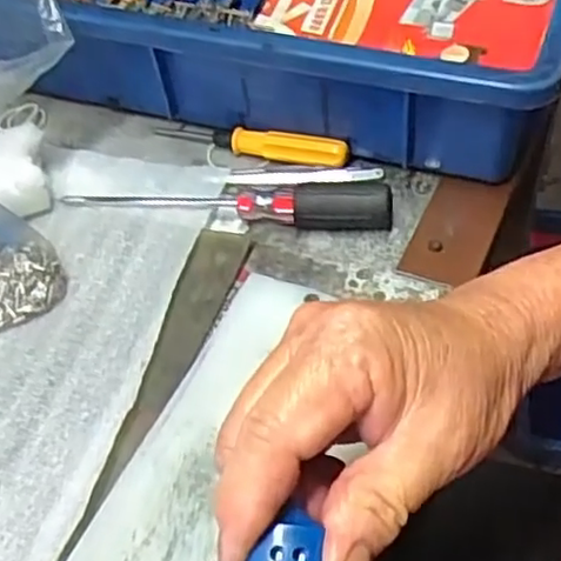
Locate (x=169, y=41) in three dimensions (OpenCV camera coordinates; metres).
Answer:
(-0.059, -0.127, 0.397)

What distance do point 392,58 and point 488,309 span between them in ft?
0.56

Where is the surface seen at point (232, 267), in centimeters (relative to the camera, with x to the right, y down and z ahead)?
(-2.4, -0.6, 37.2)

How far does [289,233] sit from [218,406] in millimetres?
117

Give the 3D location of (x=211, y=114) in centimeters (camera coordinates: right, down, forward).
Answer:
(-4.2, -10.0, 44.7)

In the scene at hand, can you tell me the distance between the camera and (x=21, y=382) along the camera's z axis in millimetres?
335

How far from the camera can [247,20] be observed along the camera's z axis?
0.52 meters

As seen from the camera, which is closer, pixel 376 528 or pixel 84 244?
pixel 376 528

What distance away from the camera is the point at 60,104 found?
1.601ft

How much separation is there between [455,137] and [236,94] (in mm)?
125

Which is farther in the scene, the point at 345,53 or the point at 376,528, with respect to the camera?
the point at 345,53

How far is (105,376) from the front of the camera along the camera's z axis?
33.4 cm

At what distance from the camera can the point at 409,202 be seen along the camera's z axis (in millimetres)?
404

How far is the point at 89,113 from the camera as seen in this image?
0.48m

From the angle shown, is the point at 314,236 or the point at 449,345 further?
the point at 314,236

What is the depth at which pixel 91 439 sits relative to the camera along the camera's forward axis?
0.31 m

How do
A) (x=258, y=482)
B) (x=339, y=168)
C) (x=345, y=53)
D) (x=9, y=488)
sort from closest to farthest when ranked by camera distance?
(x=258, y=482) → (x=9, y=488) → (x=345, y=53) → (x=339, y=168)

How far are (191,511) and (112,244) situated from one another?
157 millimetres

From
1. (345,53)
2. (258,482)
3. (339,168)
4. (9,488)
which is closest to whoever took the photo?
(258,482)

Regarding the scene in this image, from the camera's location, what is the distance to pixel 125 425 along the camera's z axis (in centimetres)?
31.4

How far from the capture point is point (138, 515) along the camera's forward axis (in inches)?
11.12

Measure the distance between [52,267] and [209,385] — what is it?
0.11m

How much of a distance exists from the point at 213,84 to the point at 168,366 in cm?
17.2
